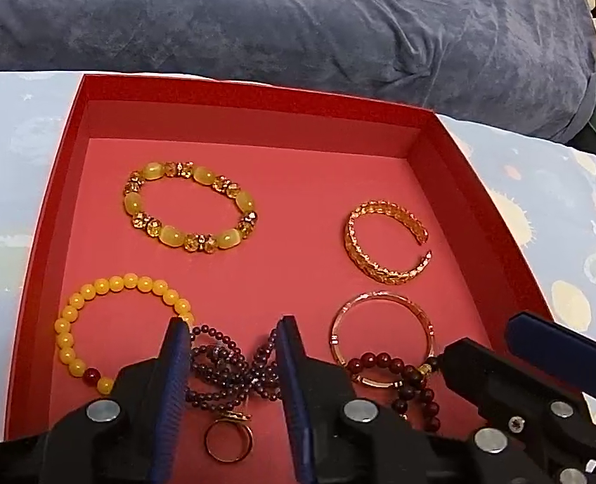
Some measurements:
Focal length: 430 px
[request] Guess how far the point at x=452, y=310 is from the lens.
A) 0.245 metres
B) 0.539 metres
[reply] A)
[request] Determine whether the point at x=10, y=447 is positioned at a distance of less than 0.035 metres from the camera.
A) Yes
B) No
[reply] B)
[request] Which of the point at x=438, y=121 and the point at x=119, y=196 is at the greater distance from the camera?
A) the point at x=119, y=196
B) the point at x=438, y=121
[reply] B)
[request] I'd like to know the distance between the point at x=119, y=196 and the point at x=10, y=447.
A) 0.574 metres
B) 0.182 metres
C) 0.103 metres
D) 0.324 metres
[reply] B)
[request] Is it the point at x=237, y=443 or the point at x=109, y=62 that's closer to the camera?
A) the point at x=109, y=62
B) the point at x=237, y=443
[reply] B)
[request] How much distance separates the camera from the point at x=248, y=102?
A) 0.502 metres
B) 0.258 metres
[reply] B)
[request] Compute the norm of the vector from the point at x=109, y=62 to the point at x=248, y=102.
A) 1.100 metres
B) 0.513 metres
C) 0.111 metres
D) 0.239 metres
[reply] B)
